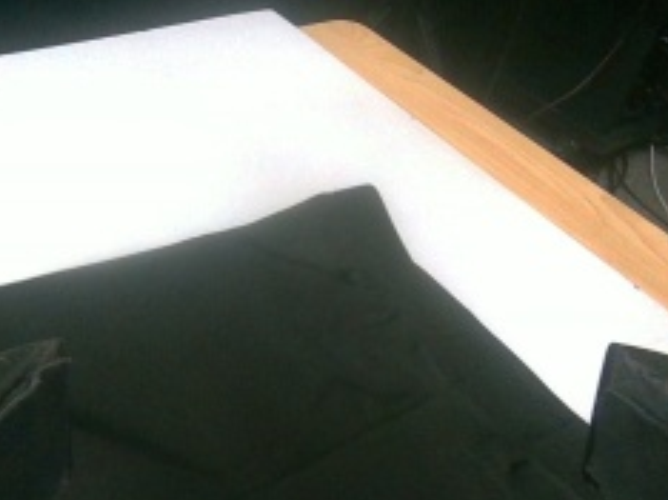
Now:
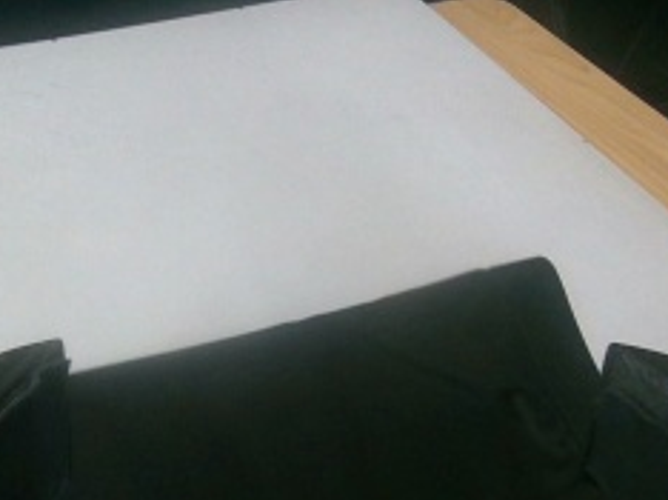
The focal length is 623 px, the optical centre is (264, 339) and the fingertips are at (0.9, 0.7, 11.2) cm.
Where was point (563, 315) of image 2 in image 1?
[384, 221]
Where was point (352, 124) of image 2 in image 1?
[233, 109]
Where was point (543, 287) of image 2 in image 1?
[371, 204]
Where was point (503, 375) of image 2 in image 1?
[344, 261]
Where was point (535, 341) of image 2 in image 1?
[365, 238]
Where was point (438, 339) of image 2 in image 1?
[296, 241]
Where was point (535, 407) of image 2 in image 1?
[366, 277]
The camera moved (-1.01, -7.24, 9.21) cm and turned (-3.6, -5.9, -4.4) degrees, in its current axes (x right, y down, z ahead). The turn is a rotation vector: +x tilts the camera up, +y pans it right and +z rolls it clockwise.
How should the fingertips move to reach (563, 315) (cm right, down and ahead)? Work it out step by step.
Match in image 1: (384, 221)
Lens distortion: small
With the camera's turn undone = (384, 221) rotated by (3.6, 5.9, 4.4) degrees = (465, 189)
Parallax in y = 189 - 315 = -126 px
Pixels from centre = 189 - 339 = -150 px
Depth = (focal length * move down - pixels from centre * move ahead) / parallax = (623 * (-7.24) - (-150) * 9.21) / (-126) = (-4510.52 - (-1381.5)) / (-126) = -3129.02 / (-126) = 24.8 cm
Right of the camera = (x - centre x) * depth / focal length = (563 - 264) * 24.8 / 623 = 11.9 cm
Down from the camera = (y - centre y) * depth / focal length = (315 - 339) * 24.8 / 623 = -1.0 cm
From the fingertips = (right, down, depth) - fingertips = (11.9, -1.0, 24.8) - (0.9, 0.7, 11.2) = (11.0, -1.7, 13.6) cm
If I closed now, would that point be between the fingertips? no
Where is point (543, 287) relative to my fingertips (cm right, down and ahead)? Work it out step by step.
Match in image 1: (371, 204)
Lens distortion: small
With the camera's turn undone = (371, 204) rotated by (3.6, 5.9, 4.4) degrees = (453, 170)
Parallax in y = 170 - 287 = -117 px
Pixels from centre = 170 - 339 = -169 px
Depth = (focal length * move down - pixels from centre * move ahead) / parallax = (623 * (-7.24) - (-169) * 9.21) / (-117) = (-4510.52 - (-1556.49)) / (-117) = -2954.03 / (-117) = 25.2 cm
Right of the camera = (x - centre x) * depth / focal length = (543 - 264) * 25.2 / 623 = 11.3 cm
Down from the camera = (y - centre y) * depth / focal length = (287 - 339) * 25.2 / 623 = -2.1 cm
From the fingertips = (right, down, depth) - fingertips = (11.3, -2.1, 25.2) - (0.9, 0.7, 11.2) = (10.4, -2.8, 14.0) cm
If I closed now, would that point be between the fingertips? no
